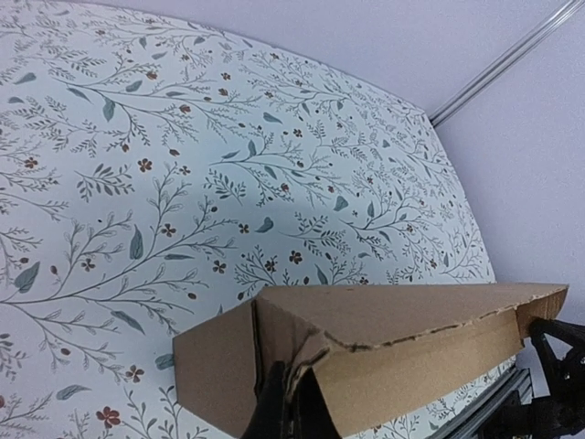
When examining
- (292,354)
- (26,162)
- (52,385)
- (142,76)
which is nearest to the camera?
(292,354)

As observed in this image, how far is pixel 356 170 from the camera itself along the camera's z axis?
491 mm

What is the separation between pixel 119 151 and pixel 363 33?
1.710 ft

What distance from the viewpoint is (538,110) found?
57.1cm

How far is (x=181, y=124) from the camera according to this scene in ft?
1.173

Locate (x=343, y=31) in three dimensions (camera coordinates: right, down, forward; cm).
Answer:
(10.8, -36.8, 54.8)

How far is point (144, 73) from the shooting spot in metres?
0.363

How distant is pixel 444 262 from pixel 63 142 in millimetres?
601

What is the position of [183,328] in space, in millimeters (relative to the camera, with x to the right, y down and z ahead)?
(-96, 103, 258)

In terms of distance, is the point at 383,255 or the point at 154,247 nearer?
the point at 154,247

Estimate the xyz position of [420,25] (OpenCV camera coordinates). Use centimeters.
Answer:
(27.9, -40.4, 54.3)

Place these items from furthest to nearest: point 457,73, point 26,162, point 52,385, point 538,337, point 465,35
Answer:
point 457,73 > point 465,35 > point 26,162 > point 538,337 > point 52,385

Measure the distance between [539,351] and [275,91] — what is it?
494 mm

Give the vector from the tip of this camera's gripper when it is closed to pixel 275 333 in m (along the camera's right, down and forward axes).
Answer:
(-0.005, -0.015, 0.002)

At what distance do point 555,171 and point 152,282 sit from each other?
81.1 cm

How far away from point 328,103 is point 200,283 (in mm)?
404

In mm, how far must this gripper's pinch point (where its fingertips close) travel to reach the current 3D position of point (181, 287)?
209

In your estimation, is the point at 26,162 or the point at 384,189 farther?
the point at 384,189

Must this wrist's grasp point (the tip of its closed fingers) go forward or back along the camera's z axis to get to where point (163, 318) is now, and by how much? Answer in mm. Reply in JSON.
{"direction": "forward", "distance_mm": 160}

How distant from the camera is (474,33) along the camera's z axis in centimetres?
56.1

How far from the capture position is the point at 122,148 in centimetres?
30.3

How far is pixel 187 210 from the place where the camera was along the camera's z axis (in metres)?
0.314

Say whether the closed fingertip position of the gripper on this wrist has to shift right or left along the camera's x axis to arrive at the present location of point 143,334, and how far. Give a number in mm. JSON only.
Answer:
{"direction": "left", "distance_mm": 127}

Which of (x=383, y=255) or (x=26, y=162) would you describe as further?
(x=383, y=255)

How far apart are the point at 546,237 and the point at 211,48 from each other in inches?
31.52

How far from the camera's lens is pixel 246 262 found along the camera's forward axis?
0.322 metres

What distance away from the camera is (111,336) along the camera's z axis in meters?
0.221
